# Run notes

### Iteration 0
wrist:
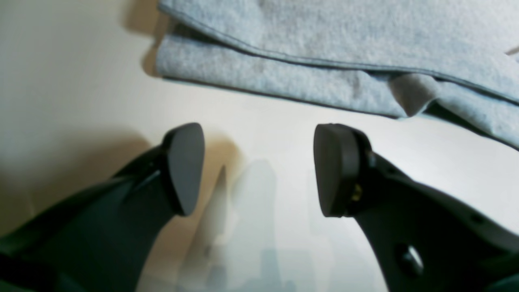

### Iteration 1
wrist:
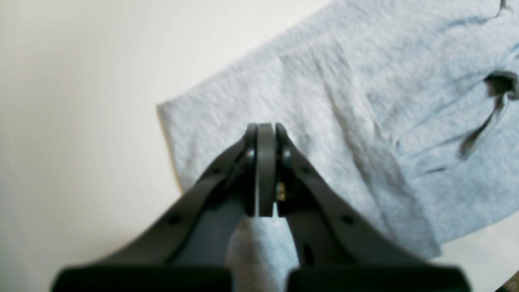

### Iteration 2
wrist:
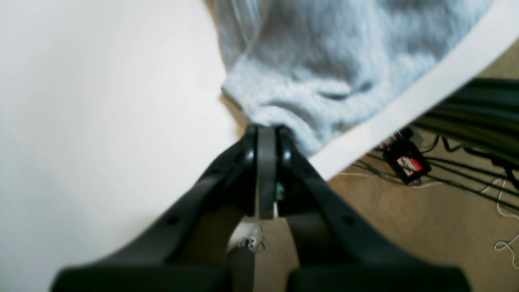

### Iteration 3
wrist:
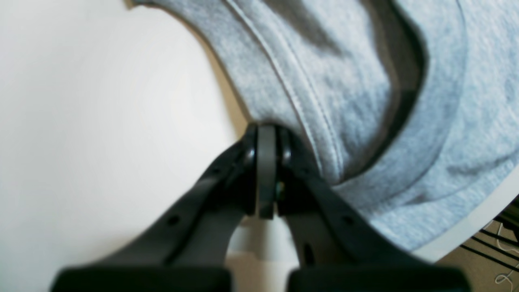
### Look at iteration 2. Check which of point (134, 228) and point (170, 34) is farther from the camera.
point (134, 228)

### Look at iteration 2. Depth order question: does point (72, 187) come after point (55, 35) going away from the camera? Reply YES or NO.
YES

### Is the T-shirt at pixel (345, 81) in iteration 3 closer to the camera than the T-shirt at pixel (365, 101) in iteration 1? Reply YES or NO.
YES

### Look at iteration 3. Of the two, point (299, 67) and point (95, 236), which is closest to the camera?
point (299, 67)

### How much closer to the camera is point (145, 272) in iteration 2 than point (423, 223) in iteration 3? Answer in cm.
7.6

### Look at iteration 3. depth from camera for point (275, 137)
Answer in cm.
10.4

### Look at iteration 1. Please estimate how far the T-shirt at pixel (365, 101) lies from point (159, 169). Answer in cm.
17.9

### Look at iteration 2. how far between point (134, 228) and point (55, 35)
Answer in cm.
11.6

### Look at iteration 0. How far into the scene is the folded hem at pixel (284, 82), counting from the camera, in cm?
17.1

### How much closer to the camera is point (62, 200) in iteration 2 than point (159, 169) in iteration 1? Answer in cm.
5.2

